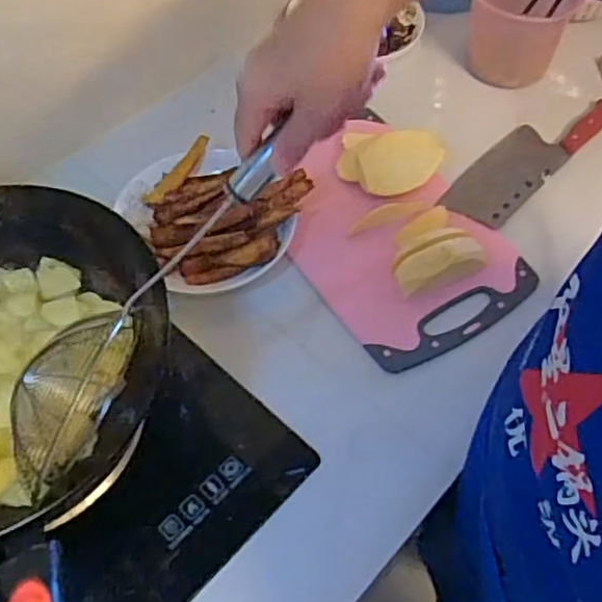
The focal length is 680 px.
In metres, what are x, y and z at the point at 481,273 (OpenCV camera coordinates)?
(0.196, -0.029, 0.725)

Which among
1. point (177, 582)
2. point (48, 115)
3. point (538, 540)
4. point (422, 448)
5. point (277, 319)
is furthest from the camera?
point (48, 115)

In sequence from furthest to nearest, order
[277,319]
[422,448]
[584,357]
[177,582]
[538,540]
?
[277,319] → [422,448] → [177,582] → [538,540] → [584,357]

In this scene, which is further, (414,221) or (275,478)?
(414,221)

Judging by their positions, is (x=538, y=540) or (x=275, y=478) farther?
(x=275, y=478)

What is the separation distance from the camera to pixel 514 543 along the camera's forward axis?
46.8cm

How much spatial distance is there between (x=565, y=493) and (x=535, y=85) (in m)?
0.733

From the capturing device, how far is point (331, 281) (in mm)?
740

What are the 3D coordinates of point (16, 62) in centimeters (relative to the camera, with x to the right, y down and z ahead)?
(-30.9, -25.9, 73.6)

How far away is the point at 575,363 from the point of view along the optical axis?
1.110ft

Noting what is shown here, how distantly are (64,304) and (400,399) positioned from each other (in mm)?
331

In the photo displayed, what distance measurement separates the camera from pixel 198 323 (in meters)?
0.700

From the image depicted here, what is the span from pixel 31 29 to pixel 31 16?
16 mm

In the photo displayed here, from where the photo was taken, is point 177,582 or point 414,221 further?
point 414,221

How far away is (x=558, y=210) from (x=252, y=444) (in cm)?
45.1

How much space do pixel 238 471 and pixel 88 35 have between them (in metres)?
0.517

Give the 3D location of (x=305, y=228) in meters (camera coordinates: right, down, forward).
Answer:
(0.005, -0.084, 0.775)

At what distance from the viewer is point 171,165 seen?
0.799 m

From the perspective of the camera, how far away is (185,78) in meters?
0.896

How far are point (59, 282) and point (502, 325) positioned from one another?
44.3 cm

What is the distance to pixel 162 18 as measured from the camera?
83.7cm

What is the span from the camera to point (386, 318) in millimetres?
708

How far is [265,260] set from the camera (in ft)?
2.381
